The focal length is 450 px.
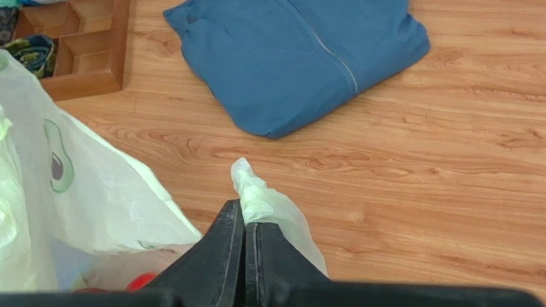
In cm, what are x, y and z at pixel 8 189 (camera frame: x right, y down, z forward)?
(-16.8, 2.3, 27.5)

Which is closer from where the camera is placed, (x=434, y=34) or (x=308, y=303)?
(x=308, y=303)

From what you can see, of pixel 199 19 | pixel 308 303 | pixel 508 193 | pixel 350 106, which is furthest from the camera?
pixel 199 19

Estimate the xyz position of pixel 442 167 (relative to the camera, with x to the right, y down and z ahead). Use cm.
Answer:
(21.2, 1.7, 58.0)

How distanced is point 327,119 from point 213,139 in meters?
0.16

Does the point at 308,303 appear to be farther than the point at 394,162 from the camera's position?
No

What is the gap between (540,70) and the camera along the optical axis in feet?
2.10

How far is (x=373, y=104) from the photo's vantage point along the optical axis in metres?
0.64

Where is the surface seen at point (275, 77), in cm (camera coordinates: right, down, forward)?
(0.2, -10.5, 62.8)

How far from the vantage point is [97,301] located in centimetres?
3.4

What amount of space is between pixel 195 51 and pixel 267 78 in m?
0.13

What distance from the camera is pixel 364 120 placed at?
623 millimetres

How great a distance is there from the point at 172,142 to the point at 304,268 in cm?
56.3

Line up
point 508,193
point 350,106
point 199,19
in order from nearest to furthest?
point 508,193, point 350,106, point 199,19

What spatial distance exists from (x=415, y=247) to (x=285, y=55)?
0.31m

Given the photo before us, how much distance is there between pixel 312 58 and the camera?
2.063 ft

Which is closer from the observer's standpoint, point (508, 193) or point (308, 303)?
point (308, 303)

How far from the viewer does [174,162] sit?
61.4 cm

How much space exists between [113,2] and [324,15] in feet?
1.13

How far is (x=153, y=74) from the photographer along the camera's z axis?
27.46 inches

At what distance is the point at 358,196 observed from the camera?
1.865 feet

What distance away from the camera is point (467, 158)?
22.94 inches

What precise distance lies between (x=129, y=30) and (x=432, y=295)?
0.79 meters
